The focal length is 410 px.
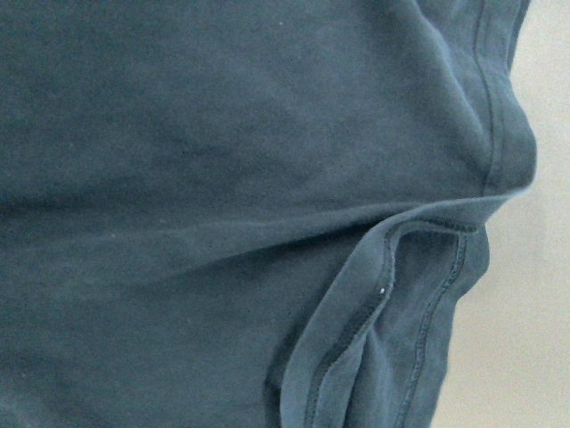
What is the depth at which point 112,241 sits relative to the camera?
0.173 meters

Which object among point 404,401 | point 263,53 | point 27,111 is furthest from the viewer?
point 404,401

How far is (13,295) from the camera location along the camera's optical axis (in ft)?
0.543

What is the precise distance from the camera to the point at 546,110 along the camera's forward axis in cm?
23.1

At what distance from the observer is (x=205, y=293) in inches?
7.20

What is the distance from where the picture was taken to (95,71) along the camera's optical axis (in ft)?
0.568

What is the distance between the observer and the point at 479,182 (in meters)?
0.203

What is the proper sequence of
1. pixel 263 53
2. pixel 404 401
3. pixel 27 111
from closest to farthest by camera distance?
pixel 27 111 < pixel 263 53 < pixel 404 401

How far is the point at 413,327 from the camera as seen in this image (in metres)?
0.214

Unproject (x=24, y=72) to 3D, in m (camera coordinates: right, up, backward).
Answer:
(-0.107, 0.057, -0.168)

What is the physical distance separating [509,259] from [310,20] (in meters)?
0.166

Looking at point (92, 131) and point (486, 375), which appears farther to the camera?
point (486, 375)

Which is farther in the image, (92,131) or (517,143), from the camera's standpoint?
(517,143)

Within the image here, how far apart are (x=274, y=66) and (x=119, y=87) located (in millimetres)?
69

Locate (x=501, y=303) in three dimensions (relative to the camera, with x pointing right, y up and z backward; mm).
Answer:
(119, -50, -228)

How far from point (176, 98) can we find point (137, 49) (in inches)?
1.03

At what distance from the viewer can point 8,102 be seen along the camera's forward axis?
0.166 meters

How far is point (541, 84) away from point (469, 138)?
70 millimetres

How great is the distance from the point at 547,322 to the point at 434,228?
0.102 m

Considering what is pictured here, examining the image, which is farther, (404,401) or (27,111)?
(404,401)

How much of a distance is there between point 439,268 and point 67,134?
183 mm

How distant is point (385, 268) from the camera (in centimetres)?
18.7

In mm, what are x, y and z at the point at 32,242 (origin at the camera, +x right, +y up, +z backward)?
(-104, -12, -168)
